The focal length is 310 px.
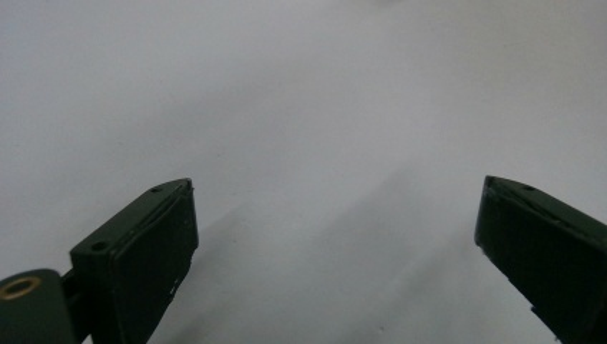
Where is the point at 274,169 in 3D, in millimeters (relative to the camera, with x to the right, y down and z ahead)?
(-11, -1, 125)

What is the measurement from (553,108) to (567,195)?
0.050 metres

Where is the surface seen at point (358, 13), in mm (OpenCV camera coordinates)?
(32, -90, 176)

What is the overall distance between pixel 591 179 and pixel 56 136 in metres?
0.228

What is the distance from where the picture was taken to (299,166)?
127 mm

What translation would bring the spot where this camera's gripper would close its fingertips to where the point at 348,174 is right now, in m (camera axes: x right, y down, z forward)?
(0.008, -0.006, 0.014)

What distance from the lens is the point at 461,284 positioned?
0.109 meters

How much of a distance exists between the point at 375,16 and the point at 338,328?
0.532ft

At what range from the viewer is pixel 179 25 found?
0.160 meters

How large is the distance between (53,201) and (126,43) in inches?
3.28

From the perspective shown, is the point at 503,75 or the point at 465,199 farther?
the point at 503,75

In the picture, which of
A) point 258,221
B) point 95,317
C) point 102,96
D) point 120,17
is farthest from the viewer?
point 120,17

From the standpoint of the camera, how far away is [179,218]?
78 mm

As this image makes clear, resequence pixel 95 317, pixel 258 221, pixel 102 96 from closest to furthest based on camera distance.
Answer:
1. pixel 95 317
2. pixel 258 221
3. pixel 102 96

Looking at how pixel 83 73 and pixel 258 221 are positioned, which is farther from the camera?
pixel 83 73

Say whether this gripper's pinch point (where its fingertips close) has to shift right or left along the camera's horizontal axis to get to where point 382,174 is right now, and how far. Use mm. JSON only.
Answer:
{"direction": "right", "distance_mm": 23}

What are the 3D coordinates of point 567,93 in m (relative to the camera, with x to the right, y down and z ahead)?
(0.138, -0.040, 0.160)

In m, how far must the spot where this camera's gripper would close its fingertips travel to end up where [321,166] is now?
0.018

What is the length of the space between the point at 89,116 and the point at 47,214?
43 millimetres

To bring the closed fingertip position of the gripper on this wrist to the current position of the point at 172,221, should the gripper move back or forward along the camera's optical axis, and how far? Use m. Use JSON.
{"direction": "back", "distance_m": 0.038}

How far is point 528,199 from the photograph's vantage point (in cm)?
7.3

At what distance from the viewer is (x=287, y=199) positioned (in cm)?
11.9

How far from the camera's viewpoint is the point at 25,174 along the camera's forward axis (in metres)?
0.115

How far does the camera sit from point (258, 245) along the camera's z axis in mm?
110

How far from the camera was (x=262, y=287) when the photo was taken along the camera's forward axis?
0.104 meters

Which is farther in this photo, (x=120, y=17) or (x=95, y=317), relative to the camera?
(x=120, y=17)

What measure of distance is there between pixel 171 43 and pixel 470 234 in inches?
6.32
